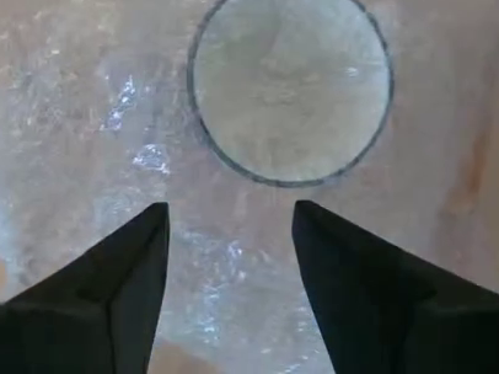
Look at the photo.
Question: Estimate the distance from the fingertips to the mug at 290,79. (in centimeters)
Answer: 18.3 centimeters

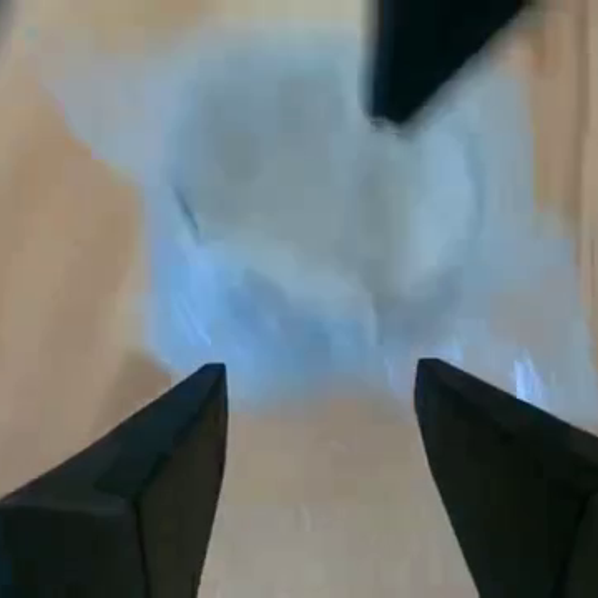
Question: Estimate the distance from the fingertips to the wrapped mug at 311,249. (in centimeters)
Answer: 15.8 centimeters

